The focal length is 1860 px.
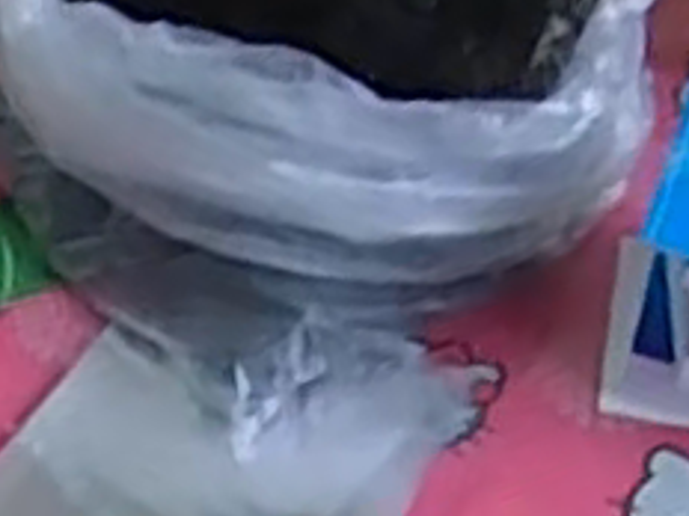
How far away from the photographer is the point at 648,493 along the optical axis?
32.26 inches

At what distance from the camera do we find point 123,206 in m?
0.868

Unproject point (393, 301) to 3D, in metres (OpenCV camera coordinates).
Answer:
(0.022, 0.020, 0.864)

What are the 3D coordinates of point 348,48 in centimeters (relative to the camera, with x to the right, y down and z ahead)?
(0.2, -9.9, 87.6)

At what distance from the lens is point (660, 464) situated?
0.835 m

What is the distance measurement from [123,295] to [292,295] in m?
0.097

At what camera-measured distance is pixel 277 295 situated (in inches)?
33.74

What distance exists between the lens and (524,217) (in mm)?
881

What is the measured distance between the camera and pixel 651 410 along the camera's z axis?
33.26 inches

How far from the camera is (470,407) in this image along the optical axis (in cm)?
85.9

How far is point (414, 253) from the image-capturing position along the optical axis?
0.853 metres

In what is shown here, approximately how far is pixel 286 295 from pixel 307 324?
0.019 m

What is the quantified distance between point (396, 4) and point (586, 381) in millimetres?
198

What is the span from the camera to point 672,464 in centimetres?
83.5

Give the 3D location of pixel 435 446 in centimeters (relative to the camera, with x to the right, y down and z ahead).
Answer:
(4.0, 8.4, 83.8)

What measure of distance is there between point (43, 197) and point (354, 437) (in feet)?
0.685
